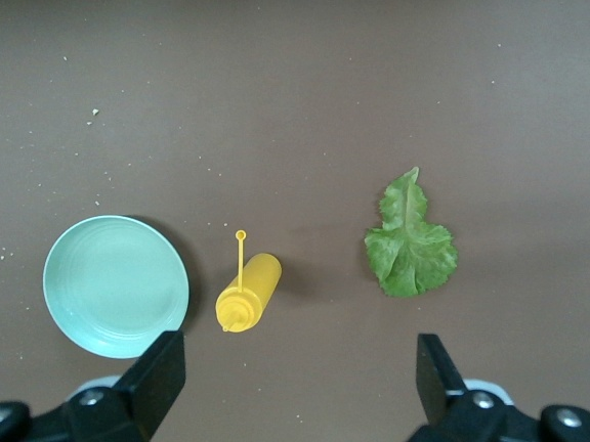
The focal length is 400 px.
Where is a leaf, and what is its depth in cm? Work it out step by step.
Location: (413, 255)
Endpoints: (384, 197), (429, 289)
Span in the image = √((429 − 384)² + (289 − 197)²) = 102 px
True span ≈ 13.9 cm
Distance = focal length × true span ÷ span in the image = 400 × 13.9 ÷ 102 = 54.5 cm
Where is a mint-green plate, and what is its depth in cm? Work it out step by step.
Location: (115, 275)
Endpoints: (58, 324), (171, 244)
Span in the image = √((171 − 58)² + (324 − 244)²) = 138 px
True span ≈ 19.2 cm
Distance = focal length × true span ÷ span in the image = 400 × 19.2 ÷ 138 = 55.7 cm
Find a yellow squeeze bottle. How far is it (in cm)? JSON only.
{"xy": [242, 303], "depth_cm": 39.0}
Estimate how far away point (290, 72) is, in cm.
51.0
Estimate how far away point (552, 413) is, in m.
0.098
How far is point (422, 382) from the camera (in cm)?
13.9
